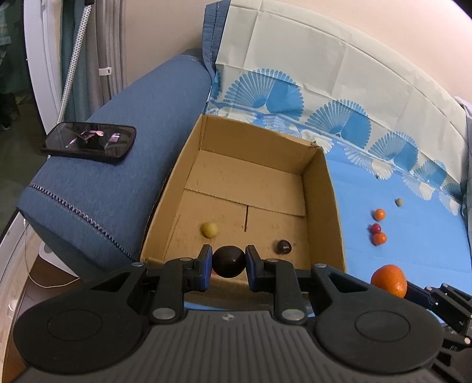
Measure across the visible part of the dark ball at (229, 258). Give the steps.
Physical size ≈ 2.2 cm
Opposite edges: (229, 245), (229, 277)
Size in pixels = 277 - 245 = 32 px
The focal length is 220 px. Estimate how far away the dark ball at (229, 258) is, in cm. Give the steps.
Distance from the camera = focal length · physical size / size in pixels = 220 · 2.2 / 32 = 15.1 cm
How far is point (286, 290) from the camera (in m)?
0.076
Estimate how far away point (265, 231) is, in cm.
41.8
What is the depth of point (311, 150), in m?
0.469
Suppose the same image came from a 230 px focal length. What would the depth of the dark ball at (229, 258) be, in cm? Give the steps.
Distance from the camera = focal length · physical size / size in pixels = 230 · 2.2 / 32 = 15.8 cm
